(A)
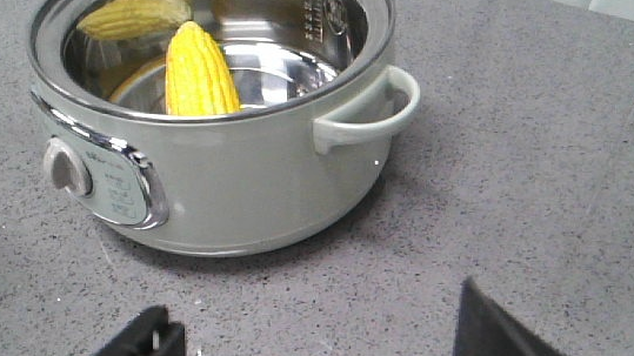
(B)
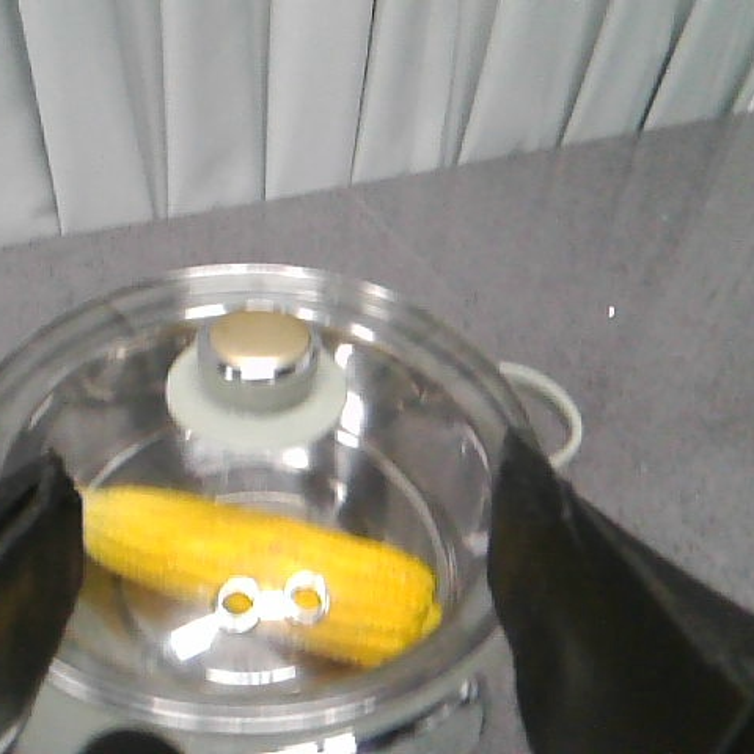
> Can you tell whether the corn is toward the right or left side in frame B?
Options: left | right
left
